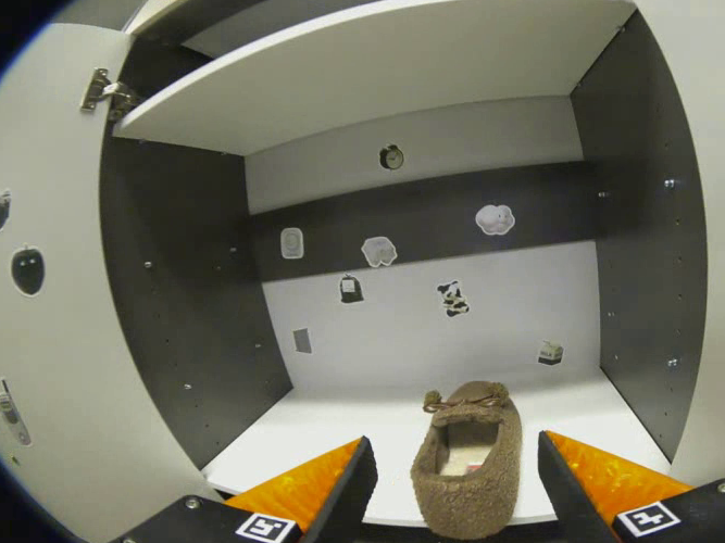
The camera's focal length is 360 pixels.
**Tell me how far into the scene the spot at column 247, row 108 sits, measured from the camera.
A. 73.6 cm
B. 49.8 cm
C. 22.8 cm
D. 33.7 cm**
D

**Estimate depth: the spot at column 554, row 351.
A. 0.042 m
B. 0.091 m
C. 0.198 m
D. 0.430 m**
D

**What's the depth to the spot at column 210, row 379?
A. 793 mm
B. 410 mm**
B

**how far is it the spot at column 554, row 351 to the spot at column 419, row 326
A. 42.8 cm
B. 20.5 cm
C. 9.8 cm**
B

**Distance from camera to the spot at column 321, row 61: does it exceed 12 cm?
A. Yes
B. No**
A

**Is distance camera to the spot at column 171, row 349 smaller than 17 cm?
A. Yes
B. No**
B

